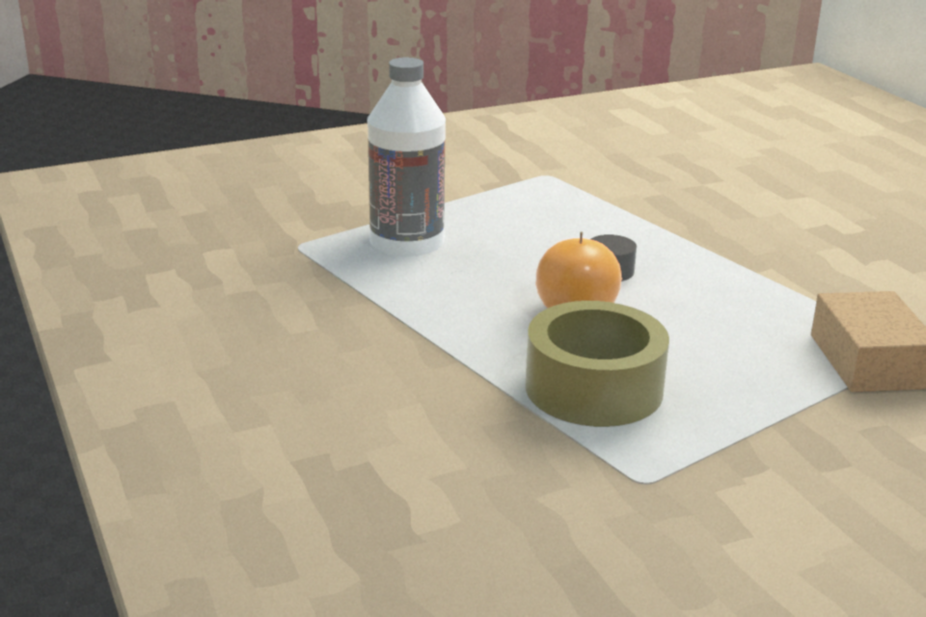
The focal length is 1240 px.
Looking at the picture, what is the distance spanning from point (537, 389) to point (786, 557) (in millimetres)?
222

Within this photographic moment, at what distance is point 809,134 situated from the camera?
4.749 feet

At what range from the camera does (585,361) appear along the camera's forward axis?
881mm

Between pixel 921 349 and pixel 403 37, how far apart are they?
10.948 ft

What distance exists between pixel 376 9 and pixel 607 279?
3243mm

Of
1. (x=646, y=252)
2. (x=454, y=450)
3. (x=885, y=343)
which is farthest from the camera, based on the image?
(x=646, y=252)

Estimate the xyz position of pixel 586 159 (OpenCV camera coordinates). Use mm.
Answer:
(137, -164, 1364)

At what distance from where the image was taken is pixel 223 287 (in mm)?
1079

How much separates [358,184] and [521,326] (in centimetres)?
34.1

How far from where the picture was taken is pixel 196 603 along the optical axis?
724 mm

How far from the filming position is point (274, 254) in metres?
1.140

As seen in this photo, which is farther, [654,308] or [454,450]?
[654,308]

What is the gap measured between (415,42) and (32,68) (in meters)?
1.508

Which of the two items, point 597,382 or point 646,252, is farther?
point 646,252

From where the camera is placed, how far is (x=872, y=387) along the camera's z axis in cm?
94.0

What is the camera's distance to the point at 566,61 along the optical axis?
396.5 centimetres

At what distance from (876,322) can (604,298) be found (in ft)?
0.691

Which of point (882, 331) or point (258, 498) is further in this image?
point (882, 331)

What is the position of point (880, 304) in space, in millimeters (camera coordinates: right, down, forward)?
(331, -3, 983)

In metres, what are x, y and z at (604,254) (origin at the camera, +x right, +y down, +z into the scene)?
(0.115, -0.044, 1.008)

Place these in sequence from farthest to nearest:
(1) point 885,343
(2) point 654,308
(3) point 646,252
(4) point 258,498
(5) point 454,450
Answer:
1. (3) point 646,252
2. (2) point 654,308
3. (1) point 885,343
4. (5) point 454,450
5. (4) point 258,498

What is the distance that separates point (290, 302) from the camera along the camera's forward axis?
1058 millimetres

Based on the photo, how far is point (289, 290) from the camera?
42.38 inches
